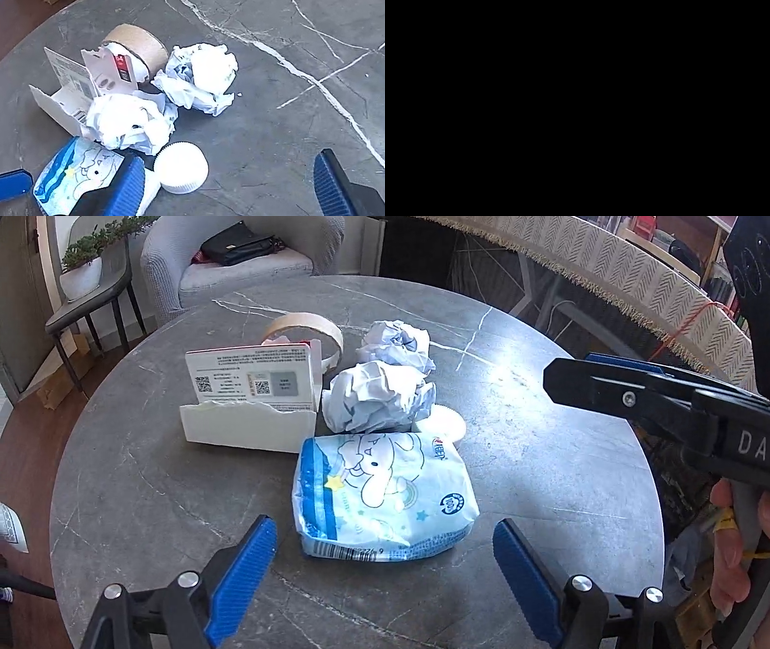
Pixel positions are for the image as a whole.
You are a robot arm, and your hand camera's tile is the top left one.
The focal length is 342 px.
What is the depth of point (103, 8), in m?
0.36
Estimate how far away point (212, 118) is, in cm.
22.3
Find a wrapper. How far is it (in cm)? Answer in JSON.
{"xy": [77, 176], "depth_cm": 18.9}
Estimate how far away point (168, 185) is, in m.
0.18
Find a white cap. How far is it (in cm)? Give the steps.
Location: (181, 168)
Opposite edges: (159, 183), (203, 153)
Apparent size = √((203 − 159)² + (183 − 153)²) = 53 px
Physical size ≈ 3.1 cm
Distance from the camera = focal length × physical size ÷ apparent size = 342 × 3.1 ÷ 53 = 20.0 cm
